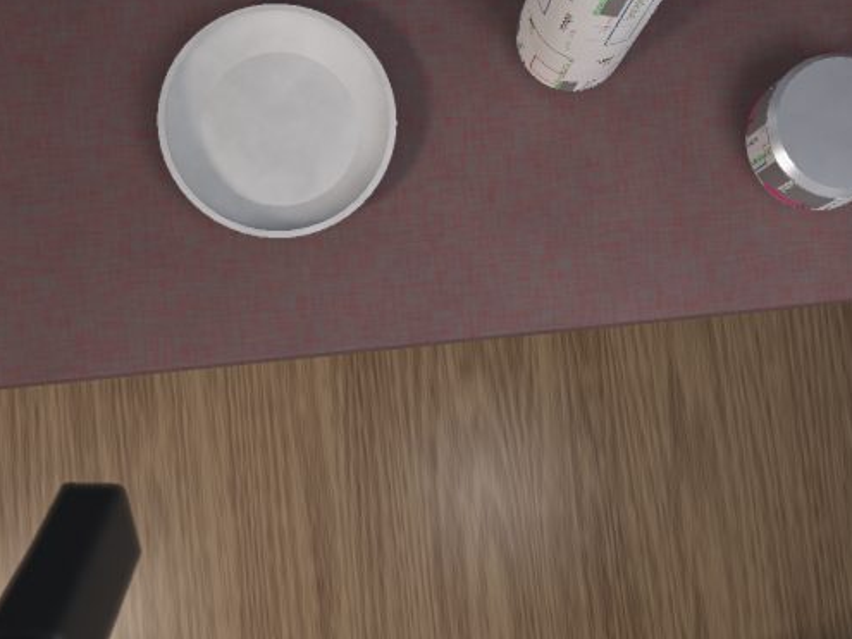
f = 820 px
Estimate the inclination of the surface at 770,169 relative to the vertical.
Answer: about 0 degrees
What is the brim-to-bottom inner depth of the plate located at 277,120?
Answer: about 1.4 cm
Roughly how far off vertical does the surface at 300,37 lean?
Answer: about 61 degrees
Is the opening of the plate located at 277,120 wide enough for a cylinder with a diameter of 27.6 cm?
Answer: no
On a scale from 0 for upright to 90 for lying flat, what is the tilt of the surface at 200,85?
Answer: about 64 degrees
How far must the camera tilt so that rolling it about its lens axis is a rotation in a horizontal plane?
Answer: about 9 degrees
